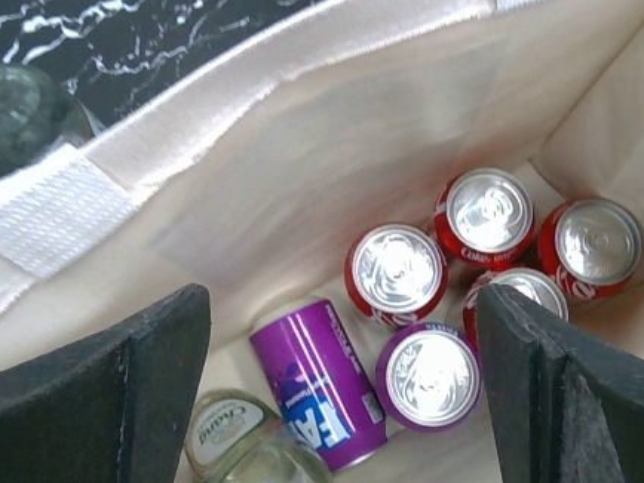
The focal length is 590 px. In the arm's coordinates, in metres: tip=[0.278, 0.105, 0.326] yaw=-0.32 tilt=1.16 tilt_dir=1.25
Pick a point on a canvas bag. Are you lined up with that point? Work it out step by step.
Canvas bag: pixel (316, 135)
Where the gripper would land if lowered straight down: (355, 358)
Gap right in the image: about -0.015 m
Gap up in the image: about 0.084 m
Image right, in the arm's axes = (cos(yaw), sin(yaw)) = (cos(-0.32), sin(-0.32)) = (0.949, -0.315)
Image up, in the arm's axes = (-sin(yaw), cos(yaw)) = (0.315, 0.949)
Move = gap right * image right + gap up * image up = -0.015 * (0.949, -0.315) + 0.084 * (0.315, 0.949) = (0.012, 0.084) m
New position = tip + move = (0.278, 0.105) + (0.012, 0.084) = (0.290, 0.189) m
Length of the move = sqrt(0.012^2 + 0.084^2) = 0.085 m
Lined up (within 0.02 m)? 0.085 >= 0.02, so no
